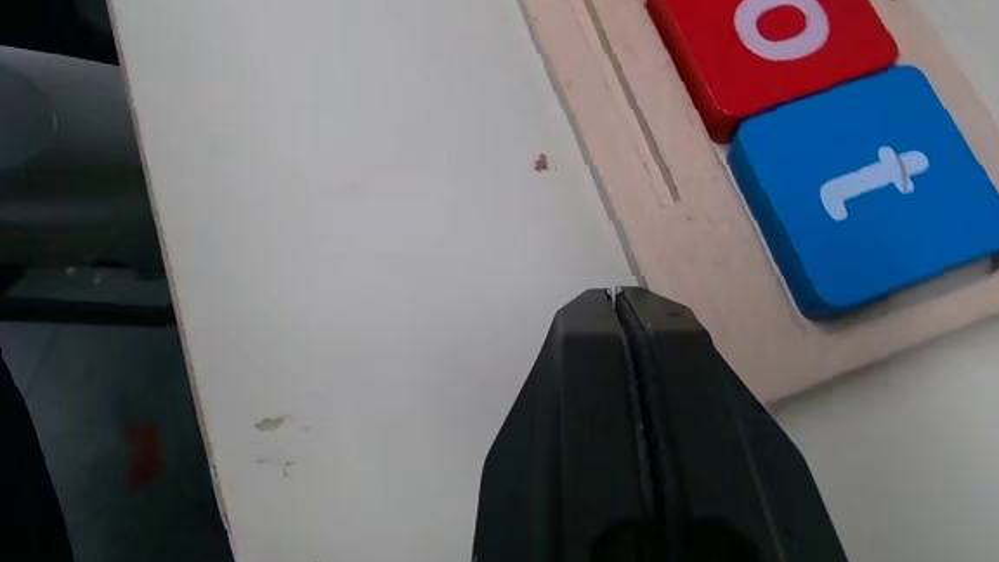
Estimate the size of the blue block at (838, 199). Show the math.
Real span ≈ 3.3 cm
Edges: (763, 230), (968, 148)
Span in the image = √((968 - 763)² + (230 - 148)²) = 221 px
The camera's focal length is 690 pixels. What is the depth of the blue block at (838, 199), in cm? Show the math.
Distance = focal length × real span / span in the image = 690 × 3.3 / 221 = 10.3 cm
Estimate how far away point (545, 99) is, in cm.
12.4
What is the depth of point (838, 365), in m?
0.100
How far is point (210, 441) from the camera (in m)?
0.108
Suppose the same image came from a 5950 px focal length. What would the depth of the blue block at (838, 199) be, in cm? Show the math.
Distance = focal length × real span / span in the image = 5950 × 3.3 / 221 = 88.8 cm
